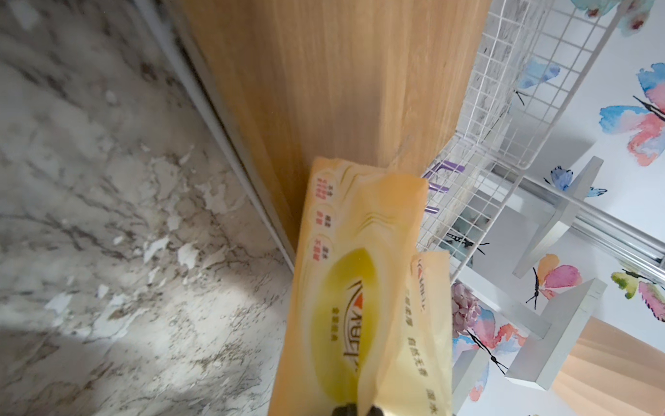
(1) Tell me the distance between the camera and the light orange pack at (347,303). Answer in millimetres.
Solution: Roughly 104 millimetres
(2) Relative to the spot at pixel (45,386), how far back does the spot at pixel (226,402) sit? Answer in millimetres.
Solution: Roughly 121 millimetres
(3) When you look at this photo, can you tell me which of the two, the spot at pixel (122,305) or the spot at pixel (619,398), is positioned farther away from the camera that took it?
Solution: The spot at pixel (619,398)
